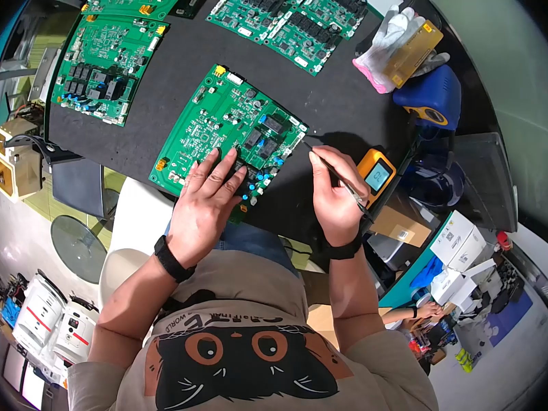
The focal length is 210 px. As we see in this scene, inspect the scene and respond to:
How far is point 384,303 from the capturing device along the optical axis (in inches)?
31.45

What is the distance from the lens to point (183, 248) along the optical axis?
253mm

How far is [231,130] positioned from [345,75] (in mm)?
202

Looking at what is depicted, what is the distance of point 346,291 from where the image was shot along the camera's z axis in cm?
30.3

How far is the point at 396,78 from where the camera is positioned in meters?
0.232

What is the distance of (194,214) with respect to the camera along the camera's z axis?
25.3 centimetres

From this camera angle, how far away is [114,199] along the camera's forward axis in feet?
3.585

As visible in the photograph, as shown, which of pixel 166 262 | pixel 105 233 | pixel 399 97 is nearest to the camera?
pixel 166 262

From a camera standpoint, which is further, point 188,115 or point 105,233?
point 105,233

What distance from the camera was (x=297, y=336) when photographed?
0.665 ft

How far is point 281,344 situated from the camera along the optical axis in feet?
0.616

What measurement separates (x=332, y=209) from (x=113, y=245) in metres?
0.970

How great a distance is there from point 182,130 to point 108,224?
1272 mm

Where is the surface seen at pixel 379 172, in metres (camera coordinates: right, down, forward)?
(0.188, -0.060, 0.339)

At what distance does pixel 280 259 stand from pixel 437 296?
0.932 m

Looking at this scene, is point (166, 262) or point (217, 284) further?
point (217, 284)

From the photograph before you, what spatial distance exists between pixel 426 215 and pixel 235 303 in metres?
0.909

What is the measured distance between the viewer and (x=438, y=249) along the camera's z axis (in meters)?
0.646

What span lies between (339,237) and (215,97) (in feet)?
0.843

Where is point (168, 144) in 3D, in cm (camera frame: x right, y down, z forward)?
(-15.5, -9.1, 27.5)

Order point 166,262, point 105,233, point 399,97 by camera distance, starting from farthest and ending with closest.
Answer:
point 105,233 → point 399,97 → point 166,262

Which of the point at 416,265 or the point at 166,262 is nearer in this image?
the point at 166,262

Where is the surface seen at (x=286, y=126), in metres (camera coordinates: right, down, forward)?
(0.019, -0.119, 0.301)
